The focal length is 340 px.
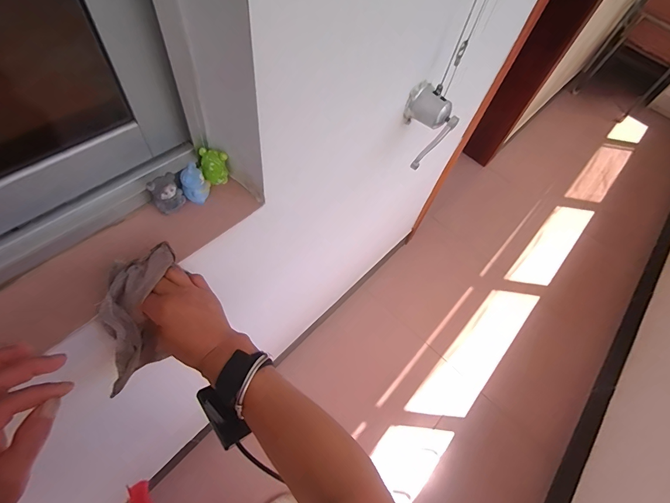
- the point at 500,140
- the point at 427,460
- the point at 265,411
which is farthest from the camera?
the point at 500,140

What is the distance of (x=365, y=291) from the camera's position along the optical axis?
1.60 meters

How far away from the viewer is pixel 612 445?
117.1 cm

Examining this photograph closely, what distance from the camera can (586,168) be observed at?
218.0 cm

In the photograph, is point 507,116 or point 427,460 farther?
point 507,116

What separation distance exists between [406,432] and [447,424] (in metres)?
0.17

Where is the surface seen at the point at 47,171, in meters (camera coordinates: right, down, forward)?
(-0.334, -0.092, 0.399)

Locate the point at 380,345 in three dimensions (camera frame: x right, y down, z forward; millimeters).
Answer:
(195, 407, 1483)

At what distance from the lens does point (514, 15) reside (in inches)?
32.88

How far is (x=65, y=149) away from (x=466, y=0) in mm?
631

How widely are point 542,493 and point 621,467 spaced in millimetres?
276

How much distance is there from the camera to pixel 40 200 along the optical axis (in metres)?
0.42

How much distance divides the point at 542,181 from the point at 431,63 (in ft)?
5.91

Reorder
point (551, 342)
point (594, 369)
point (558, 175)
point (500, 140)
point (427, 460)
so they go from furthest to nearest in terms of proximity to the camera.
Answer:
point (558, 175)
point (500, 140)
point (551, 342)
point (594, 369)
point (427, 460)

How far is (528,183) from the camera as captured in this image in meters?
2.07

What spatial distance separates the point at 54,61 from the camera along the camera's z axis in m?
1.27

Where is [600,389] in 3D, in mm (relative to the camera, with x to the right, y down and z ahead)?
(1079, 559, 1398)

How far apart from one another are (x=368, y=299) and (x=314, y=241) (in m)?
0.75

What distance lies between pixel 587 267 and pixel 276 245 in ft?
5.87

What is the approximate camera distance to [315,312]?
1.29 m

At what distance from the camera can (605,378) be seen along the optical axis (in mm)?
1417

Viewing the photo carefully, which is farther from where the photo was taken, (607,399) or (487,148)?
(487,148)
